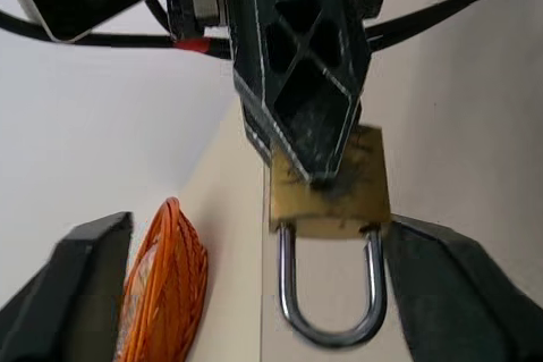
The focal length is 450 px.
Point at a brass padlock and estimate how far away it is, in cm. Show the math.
Position in the image: (349, 209)
Edges: (279, 245), (380, 234)
Size in pixels = sqrt((380 - 279)^2 + (245 - 234)^2) = 102 px
Real size ≈ 2.1 cm
Depth = focal length * real size / size in pixels = 450 * 2.1 / 102 = 9.3 cm
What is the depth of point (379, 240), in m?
0.093
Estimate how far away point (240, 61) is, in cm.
9.7
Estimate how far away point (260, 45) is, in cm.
8.8
